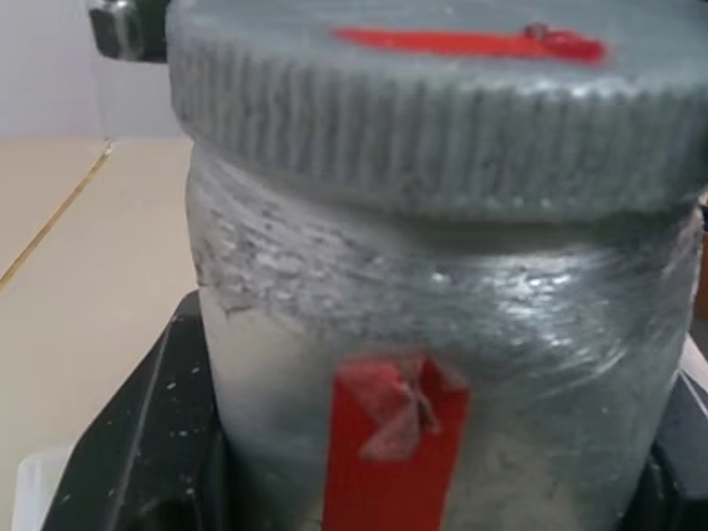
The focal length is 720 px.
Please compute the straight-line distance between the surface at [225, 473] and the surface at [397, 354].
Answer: 2.2 cm
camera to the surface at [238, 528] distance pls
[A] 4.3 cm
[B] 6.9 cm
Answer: B
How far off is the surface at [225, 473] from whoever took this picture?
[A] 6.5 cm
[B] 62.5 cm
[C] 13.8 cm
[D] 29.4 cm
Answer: A
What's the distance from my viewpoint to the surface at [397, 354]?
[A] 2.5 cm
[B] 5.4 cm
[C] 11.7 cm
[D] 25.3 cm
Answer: B
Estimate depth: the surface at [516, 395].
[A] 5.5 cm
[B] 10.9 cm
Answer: A
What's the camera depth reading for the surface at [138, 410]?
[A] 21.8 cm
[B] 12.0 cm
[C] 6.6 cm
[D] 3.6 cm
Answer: C
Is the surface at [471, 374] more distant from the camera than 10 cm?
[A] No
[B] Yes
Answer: A
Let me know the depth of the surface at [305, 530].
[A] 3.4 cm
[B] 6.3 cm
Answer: B
